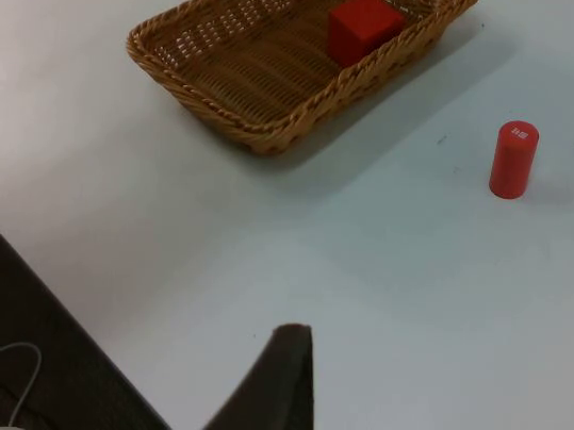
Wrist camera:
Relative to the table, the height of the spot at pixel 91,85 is zero centimetres.
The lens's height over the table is thirty-nine centimetres.
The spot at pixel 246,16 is four centimetres above the table.
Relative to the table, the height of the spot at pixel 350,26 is six centimetres.
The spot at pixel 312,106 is six centimetres above the table.
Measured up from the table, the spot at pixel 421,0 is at three centimetres.
